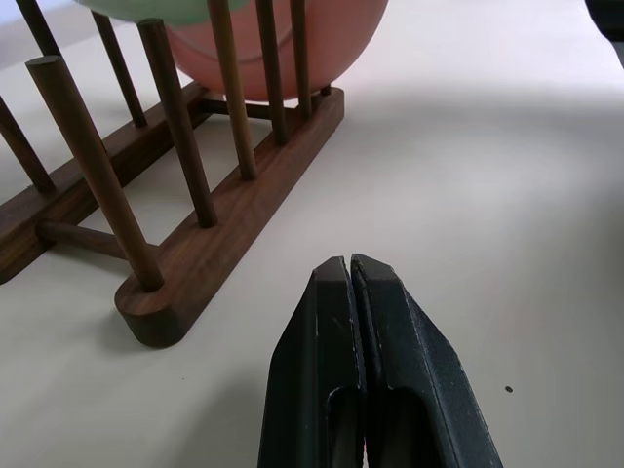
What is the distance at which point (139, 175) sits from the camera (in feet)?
0.76

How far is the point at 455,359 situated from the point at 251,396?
3.26 inches

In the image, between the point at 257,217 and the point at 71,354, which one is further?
the point at 257,217

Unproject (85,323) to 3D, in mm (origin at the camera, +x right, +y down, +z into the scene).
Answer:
(-91, 35, 151)

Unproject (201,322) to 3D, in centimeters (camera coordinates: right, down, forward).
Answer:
(-4.4, 3.4, 15.1)

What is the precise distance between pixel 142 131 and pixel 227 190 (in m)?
0.10

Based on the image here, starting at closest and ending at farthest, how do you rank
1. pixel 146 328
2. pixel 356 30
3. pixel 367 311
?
pixel 367 311
pixel 146 328
pixel 356 30

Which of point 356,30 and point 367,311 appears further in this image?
point 356,30

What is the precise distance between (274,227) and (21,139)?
13.0 cm

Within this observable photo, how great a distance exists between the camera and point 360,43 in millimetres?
227

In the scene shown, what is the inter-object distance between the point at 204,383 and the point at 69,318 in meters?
0.07

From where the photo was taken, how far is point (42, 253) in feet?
0.60

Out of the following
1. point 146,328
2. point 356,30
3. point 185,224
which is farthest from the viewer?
point 356,30

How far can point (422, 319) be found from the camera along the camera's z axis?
2.83 inches

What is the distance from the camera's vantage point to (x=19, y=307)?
159 mm

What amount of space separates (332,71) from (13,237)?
0.19 metres

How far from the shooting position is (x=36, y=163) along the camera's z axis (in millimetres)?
189

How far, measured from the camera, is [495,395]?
0.12 metres

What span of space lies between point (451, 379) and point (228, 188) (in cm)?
14.6

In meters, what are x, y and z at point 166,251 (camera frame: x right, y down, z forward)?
(-0.060, 0.006, 0.156)

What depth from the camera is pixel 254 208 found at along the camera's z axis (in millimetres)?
179

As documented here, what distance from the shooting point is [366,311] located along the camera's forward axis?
7.2cm

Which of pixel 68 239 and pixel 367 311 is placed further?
pixel 68 239
